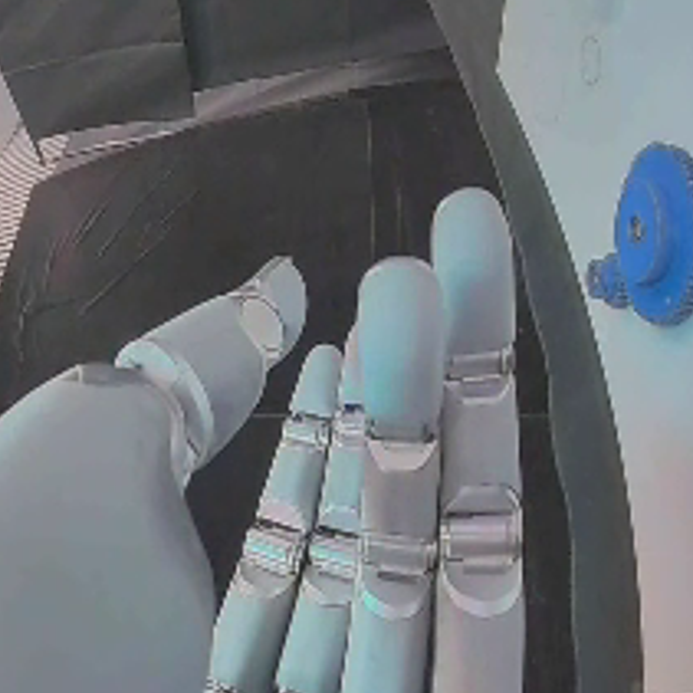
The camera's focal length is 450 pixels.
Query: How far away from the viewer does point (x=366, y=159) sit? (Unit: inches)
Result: 40.9
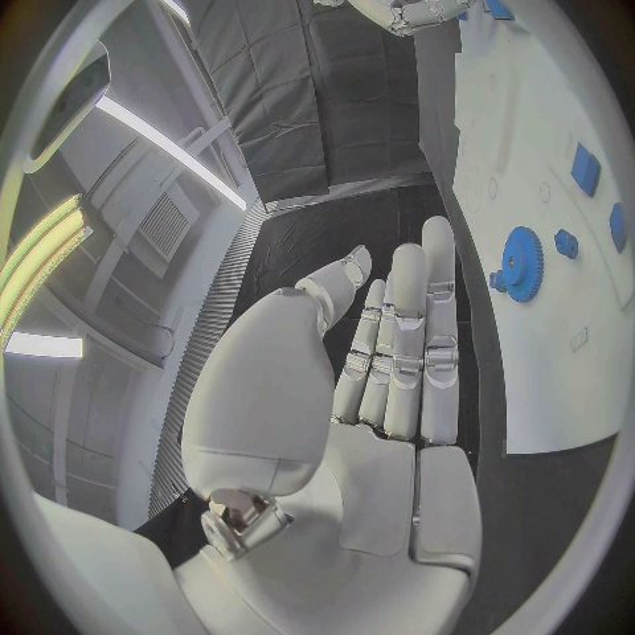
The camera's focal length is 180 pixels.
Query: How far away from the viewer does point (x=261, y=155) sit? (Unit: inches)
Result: 40.2
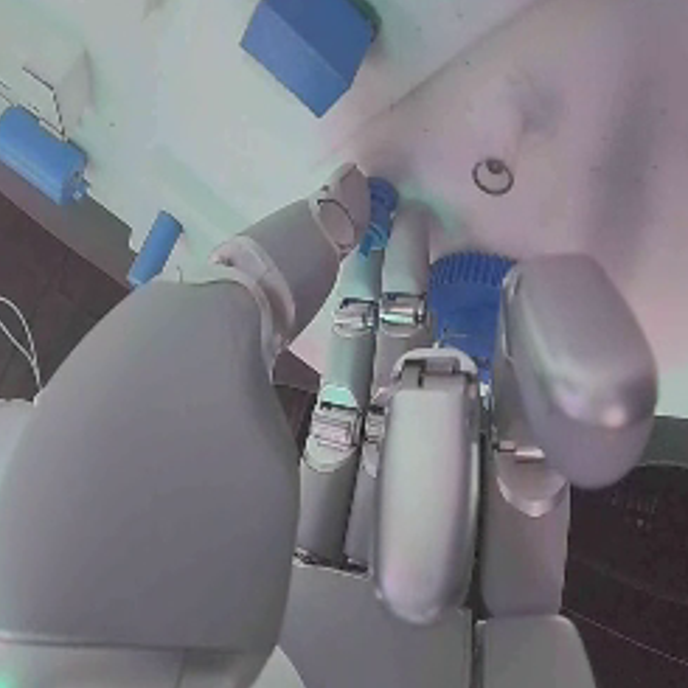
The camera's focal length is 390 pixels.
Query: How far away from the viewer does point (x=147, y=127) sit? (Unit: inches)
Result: 5.6
